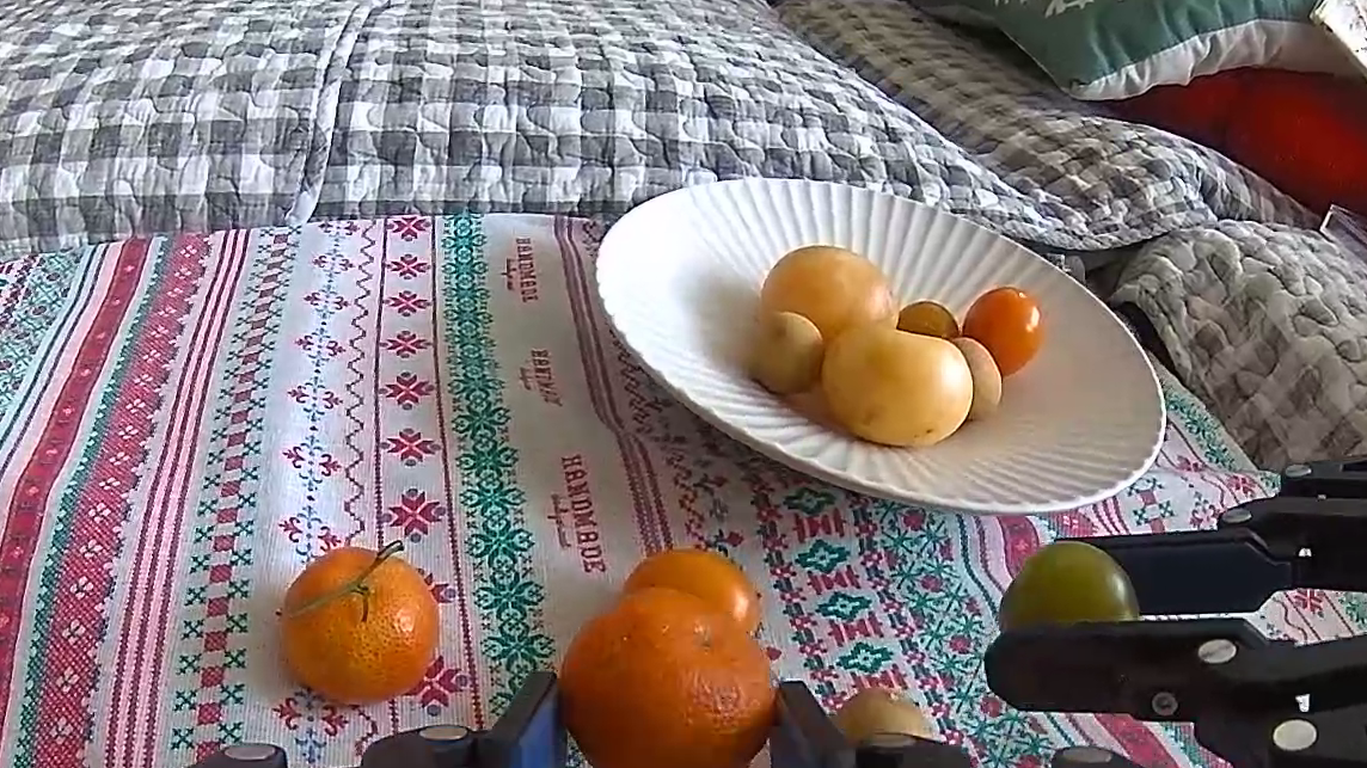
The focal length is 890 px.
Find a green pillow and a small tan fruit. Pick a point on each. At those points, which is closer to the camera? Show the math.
Green pillow: at (1121, 1), depth: about 47.5 cm
Small tan fruit: at (789, 351), depth: about 29.2 cm
Comparison: 29.2 < 47.5
Closer to the camera: small tan fruit
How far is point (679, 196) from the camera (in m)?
0.354
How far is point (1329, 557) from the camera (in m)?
0.153
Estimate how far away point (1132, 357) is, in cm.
31.2
